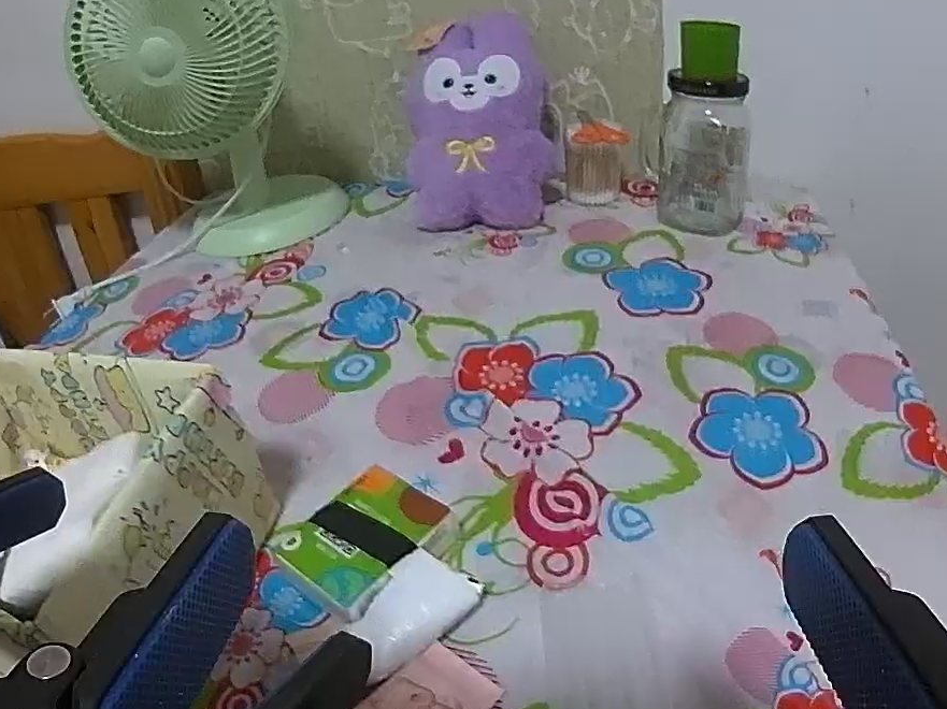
> Could you tell me whether the purple plush seen at (483,154) would fit into a gap 10 in wide?
Yes
> Order the green desk fan seen at (178,23) and the purple plush seen at (483,154) by distance to the camera: which is closest?
The green desk fan
